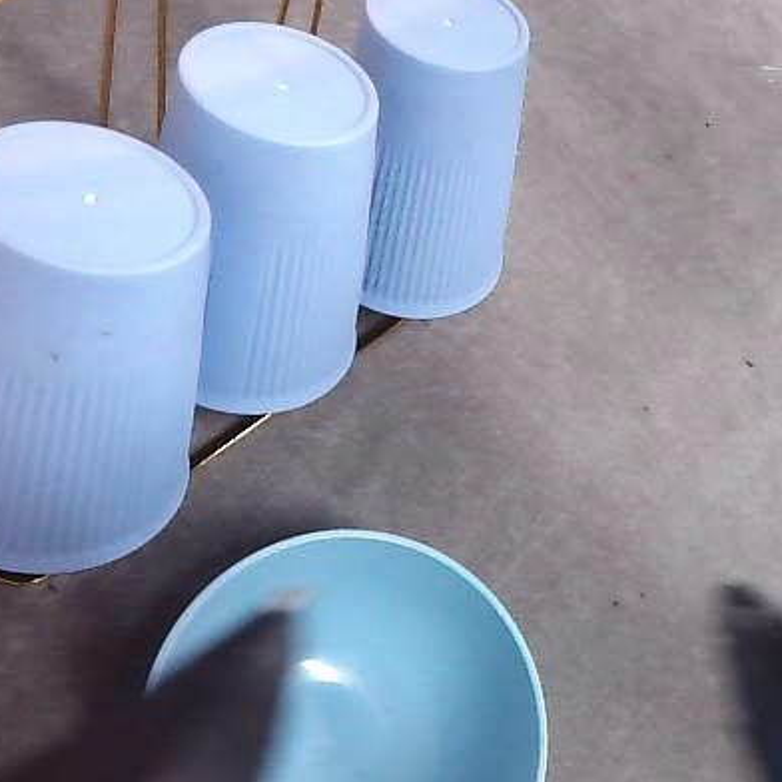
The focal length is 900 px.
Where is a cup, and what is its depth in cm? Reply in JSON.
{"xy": [42, 447], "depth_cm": 23.8}
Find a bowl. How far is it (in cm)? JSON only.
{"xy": [405, 753], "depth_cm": 31.3}
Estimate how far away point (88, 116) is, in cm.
42.2
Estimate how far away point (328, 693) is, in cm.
31.6
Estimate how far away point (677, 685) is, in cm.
37.9
